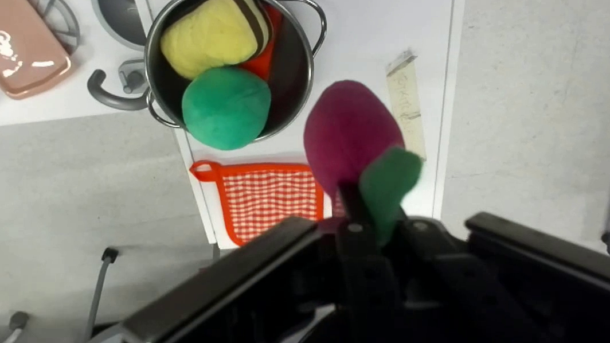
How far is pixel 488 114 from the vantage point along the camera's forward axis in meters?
1.261

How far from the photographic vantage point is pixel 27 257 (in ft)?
5.162

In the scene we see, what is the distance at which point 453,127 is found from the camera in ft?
4.213

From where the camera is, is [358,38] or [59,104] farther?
[59,104]

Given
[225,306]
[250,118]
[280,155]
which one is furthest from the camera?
[280,155]

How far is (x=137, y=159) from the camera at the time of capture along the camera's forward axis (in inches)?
52.66

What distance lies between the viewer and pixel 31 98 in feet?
2.469

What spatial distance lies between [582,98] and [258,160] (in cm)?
120.0

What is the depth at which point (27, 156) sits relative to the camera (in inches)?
52.36

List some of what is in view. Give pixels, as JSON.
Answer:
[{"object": "beetroot plush", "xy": [348, 128]}]

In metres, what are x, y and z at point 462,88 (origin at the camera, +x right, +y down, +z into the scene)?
(0.450, -0.238, 1.218)

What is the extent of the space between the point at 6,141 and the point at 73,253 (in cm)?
48.4

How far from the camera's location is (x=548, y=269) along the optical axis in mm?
107

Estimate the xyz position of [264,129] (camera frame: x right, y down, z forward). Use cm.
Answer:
(-3.2, -3.3, 33.0)

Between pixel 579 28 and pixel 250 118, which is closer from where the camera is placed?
pixel 250 118

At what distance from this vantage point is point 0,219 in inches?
57.90

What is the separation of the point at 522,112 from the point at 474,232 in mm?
1292

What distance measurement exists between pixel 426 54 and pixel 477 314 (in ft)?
0.976
